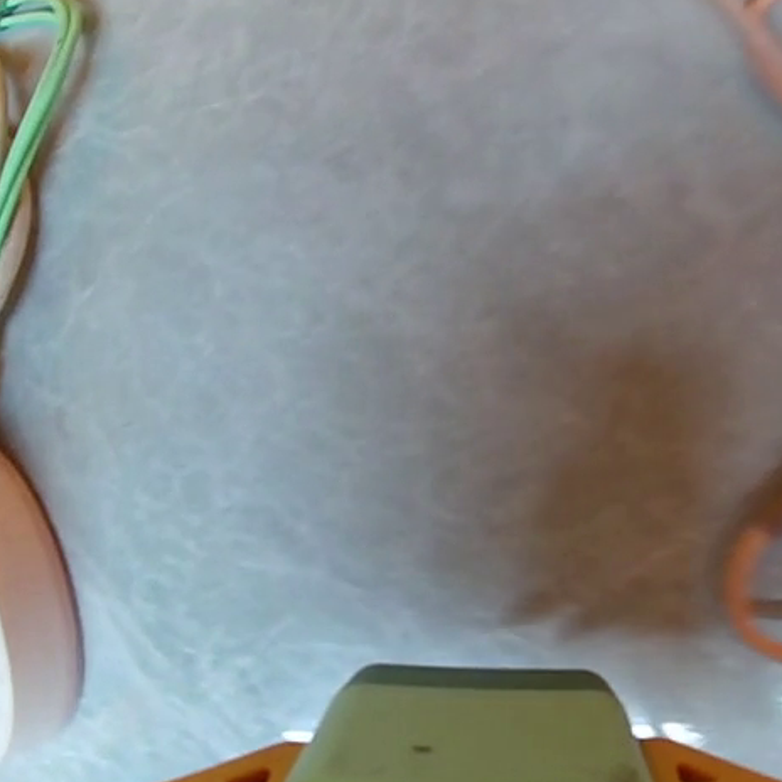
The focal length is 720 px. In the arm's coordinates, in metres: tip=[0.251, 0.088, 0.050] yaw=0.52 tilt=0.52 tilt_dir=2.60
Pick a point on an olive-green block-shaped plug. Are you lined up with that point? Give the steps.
Olive-green block-shaped plug: at (472, 765)
Where the gripper would land: (542, 645)
Error right in the image ≈ 0.005 m (as if seen from straight overhead; perspective puts the point's pixel left of the landing spot)
Error up in the image ≈ 0.012 m (as if seen from straight overhead; perspective puts the point's pixel below the landing spot)
Image right, in the arm's axes = (cos(yaw), sin(yaw)) = (cos(0.52), sin(0.52)) = (0.868, 0.497)
Image up, in the arm's axes = (-sin(yaw), cos(yaw)) = (-0.497, 0.868)
Move = error right * image right + error up * image up = 0.005 * (0.868, 0.497) + 0.012 * (-0.497, 0.868) = (-0.002, 0.013) m
New position = tip + move = (0.251, 0.088) + (-0.002, 0.013) = (0.249, 0.101) m
Distance to move = sqrt((-0.002)^2 + 0.013^2) = 0.013 m
Lined up (within 0.02 m)? 0.013 < 0.02, so yes
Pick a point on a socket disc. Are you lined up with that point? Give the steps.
Socket disc: at (26, 573)
Where the gripper would land: (542, 645)
Error right in the image ≈ -0.128 m
Error up in the image ≈ 0.004 m
Image right, in the arm's axes = (cos(yaw), sin(yaw)) = (cos(0.52), sin(0.52)) = (0.868, 0.497)
Image up, in the arm's axes = (-sin(yaw), cos(yaw)) = (-0.497, 0.868)
Move = error right * image right + error up * image up = -0.128 * (0.868, 0.497) + 0.004 * (-0.497, 0.868) = (-0.113, -0.060) m
New position = tip + move = (0.251, 0.088) + (-0.113, -0.060) = (0.138, 0.028) m
Distance to move = sqrt((-0.113)^2 + (-0.060)^2) = 0.128 m
Lined up (within 0.02 m)? 0.128 >= 0.02, so no
